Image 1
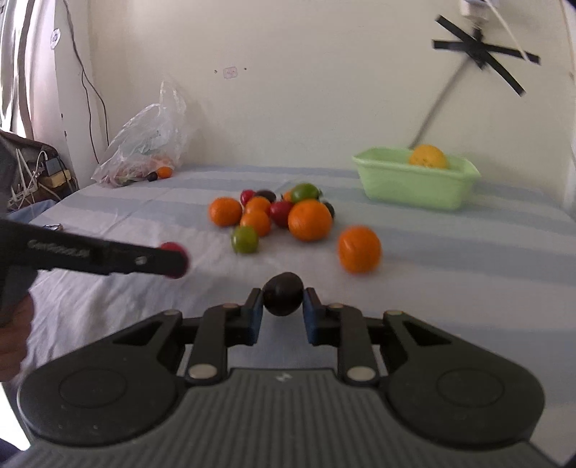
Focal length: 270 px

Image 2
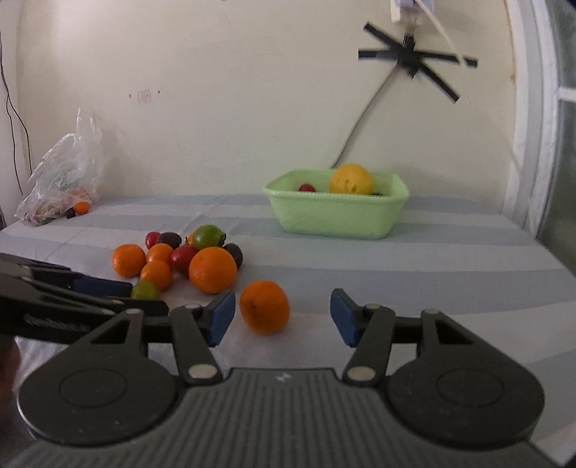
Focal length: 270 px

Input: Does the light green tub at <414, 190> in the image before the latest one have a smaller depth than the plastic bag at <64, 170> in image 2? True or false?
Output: True
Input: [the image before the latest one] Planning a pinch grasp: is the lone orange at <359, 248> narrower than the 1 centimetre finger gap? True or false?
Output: False
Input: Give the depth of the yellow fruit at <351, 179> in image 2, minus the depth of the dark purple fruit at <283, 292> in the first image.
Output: 22.9 centimetres
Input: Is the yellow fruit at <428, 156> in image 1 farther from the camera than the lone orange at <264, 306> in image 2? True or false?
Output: True
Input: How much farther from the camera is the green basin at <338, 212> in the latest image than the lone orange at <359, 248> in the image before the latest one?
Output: 9.5 centimetres
